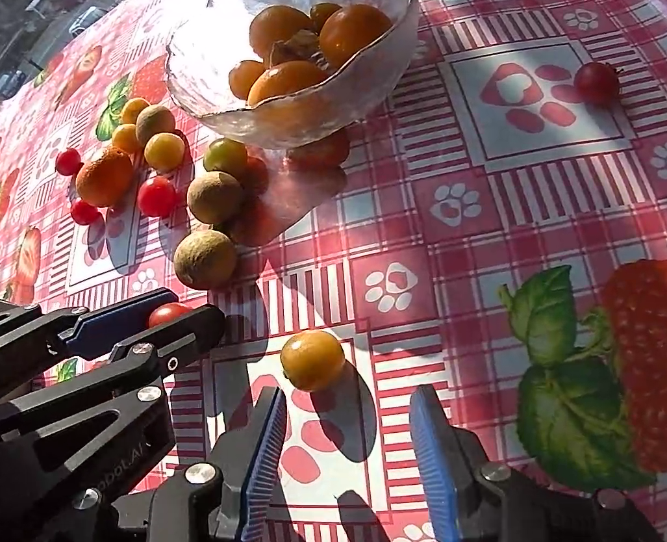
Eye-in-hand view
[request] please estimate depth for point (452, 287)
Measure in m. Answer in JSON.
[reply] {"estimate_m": 0.135}
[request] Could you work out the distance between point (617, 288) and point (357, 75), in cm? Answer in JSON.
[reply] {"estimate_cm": 11.6}
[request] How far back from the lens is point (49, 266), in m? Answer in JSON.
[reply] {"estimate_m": 0.243}
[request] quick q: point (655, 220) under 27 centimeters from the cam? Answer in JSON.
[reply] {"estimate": true}
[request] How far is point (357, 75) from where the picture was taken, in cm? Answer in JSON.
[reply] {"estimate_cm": 12.8}
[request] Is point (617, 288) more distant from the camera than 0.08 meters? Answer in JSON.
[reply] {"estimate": true}
